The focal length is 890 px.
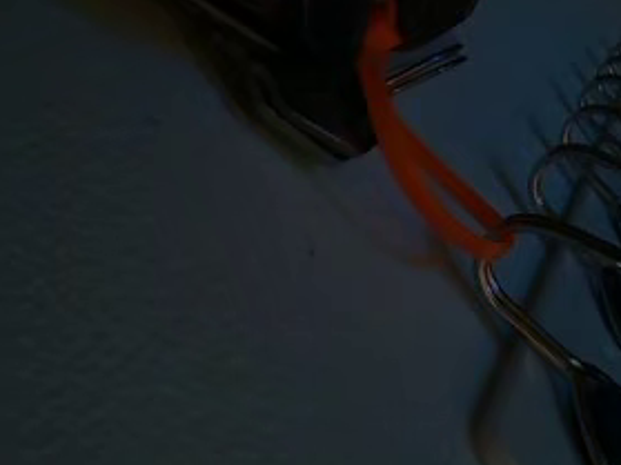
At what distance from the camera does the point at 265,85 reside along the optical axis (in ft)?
0.322

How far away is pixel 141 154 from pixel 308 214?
0.085 feet

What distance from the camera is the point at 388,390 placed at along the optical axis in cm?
9.8

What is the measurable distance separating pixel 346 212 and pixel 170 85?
0.096 ft

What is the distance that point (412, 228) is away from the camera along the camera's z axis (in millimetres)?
120

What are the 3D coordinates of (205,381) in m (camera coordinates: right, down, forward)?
(-0.009, 0.013, 0.077)

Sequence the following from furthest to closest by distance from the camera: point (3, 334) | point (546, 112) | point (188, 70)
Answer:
point (546, 112)
point (188, 70)
point (3, 334)

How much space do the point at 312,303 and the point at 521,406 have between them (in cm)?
3.5

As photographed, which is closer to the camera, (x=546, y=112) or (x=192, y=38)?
(x=192, y=38)

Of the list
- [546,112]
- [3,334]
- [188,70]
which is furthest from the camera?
[546,112]

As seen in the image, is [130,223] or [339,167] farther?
[339,167]

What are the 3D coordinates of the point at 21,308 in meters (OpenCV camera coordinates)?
(-0.022, 0.006, 0.068)

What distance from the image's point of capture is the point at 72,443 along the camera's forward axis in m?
0.066

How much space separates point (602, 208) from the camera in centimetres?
19.3

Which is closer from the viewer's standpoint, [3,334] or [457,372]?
[3,334]

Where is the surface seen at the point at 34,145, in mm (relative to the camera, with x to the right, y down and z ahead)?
(-23, -7, 74)

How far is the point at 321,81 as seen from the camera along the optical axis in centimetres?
9.6

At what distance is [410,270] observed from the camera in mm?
114

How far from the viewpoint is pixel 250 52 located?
9.8 cm

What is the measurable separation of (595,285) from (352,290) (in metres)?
0.076

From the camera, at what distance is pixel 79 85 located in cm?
7.9
